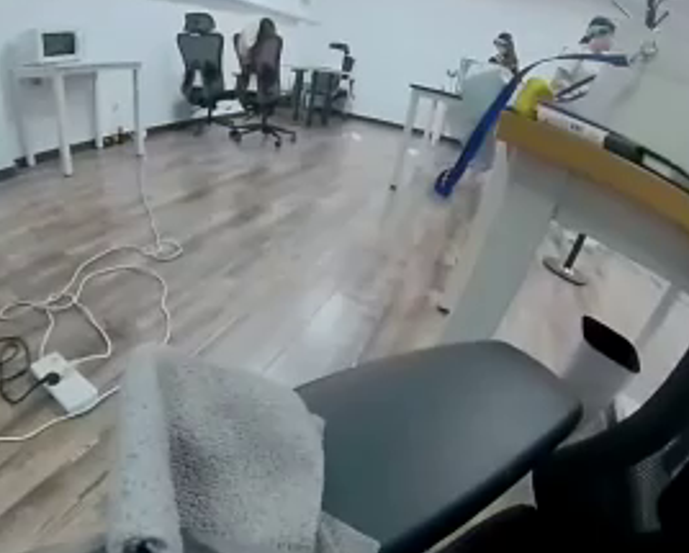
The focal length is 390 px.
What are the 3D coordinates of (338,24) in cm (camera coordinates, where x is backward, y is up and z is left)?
(-560.0, 364.8, -16.6)

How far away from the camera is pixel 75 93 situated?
254.7cm

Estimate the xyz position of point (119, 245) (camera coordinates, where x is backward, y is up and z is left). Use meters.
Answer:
(-1.502, 0.166, 0.949)

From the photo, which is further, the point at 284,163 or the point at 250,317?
the point at 284,163

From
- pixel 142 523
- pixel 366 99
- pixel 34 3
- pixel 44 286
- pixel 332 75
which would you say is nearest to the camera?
pixel 142 523

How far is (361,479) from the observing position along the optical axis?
0.137 m

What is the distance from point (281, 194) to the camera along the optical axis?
99.30 inches

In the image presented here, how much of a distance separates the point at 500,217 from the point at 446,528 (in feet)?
1.007

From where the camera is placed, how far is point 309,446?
136 mm

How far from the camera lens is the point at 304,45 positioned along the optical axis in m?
5.660

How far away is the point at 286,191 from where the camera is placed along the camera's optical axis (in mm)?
2589

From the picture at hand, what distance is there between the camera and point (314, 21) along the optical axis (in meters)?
5.688

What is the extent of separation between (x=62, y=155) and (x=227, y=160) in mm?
1300

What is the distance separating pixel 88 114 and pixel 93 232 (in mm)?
1921

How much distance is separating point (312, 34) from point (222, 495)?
6770mm

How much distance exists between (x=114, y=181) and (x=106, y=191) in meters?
0.218

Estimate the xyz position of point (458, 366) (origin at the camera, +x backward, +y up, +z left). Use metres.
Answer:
(-0.220, -0.046, -0.063)

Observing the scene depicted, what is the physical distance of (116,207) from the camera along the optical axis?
186.3 centimetres

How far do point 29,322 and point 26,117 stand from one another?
2207 mm

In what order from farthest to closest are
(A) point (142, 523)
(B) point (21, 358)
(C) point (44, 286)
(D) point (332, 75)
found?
(D) point (332, 75)
(C) point (44, 286)
(B) point (21, 358)
(A) point (142, 523)

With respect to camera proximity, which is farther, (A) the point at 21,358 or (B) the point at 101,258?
(B) the point at 101,258

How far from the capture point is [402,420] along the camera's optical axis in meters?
0.170

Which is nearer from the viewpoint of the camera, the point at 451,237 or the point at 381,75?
the point at 451,237
